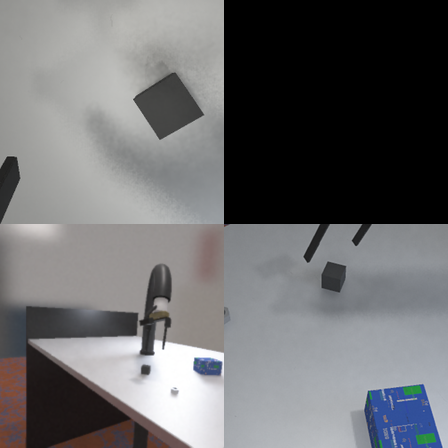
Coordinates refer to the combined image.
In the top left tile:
Question: From the camera, how far is pixel 98,44? Give it in cm. Roughly is fine. Tell me briefly.
Answer: Measured from the camera, pixel 98,44 is 19 centimeters away.

Question: I want the one farther from the camera, pixel 54,12 or the cube located at 168,106. Use a full sentence.
Answer: Of the pair pixel 54,12 and the cube located at 168,106, the one farther out is pixel 54,12.

Question: Estimate the camera's range to pixel 66,142. Give it in cm. Roughly is fine. Use a full sentence.
Answer: From the viewpoint of this photo, pixel 66,142 is 21 centimeters away.

Question: Find the distance between pixel 131,166 and the camera. Give it in cm. Roughly is fine. Tell me briefly.
Answer: Looking through the camera, pixel 131,166 is about 20 centimeters away.

Question: Depth to pixel 88,181, please. Give it in cm. Roughly is fine. Use a full sentence.
Answer: Judging by eye, pixel 88,181 is 21 centimeters from the camera.

Question: Estimate the camera's range to pixel 125,211. Give it in cm. Roughly is fine. Tell me briefly.
Answer: The z-distance from the camera to pixel 125,211 is 21 centimeters.

